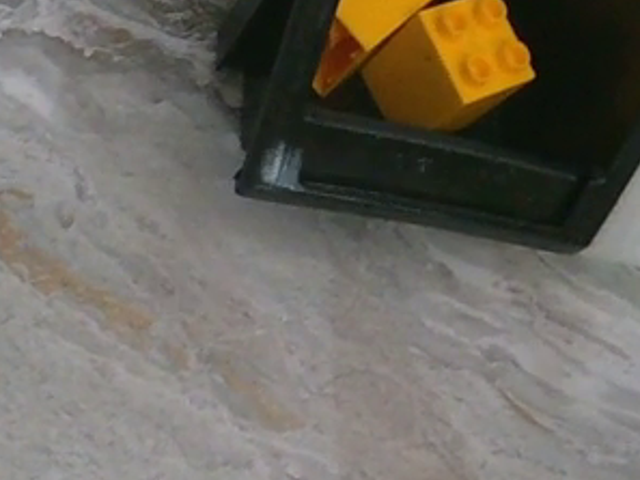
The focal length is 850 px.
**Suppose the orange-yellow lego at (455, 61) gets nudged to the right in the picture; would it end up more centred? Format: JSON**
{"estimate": "no"}

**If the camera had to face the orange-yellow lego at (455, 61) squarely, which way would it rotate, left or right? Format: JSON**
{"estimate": "right"}

